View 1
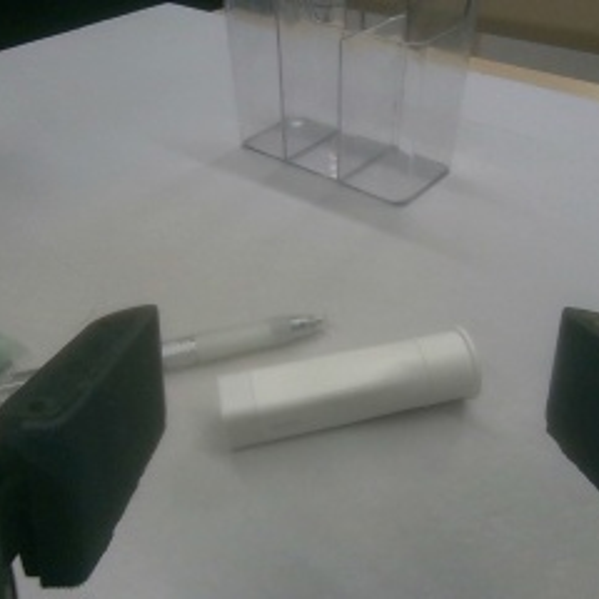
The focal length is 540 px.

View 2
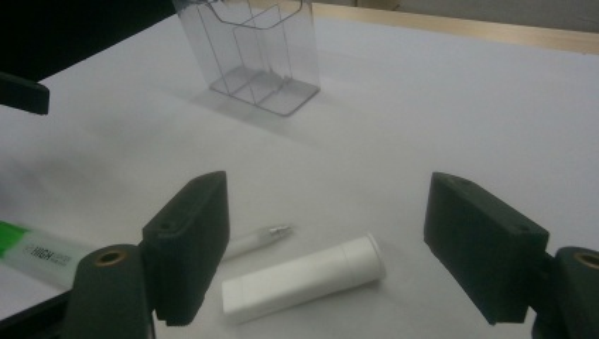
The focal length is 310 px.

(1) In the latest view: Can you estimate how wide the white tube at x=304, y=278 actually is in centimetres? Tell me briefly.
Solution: I'd estimate 2.4 centimeters.
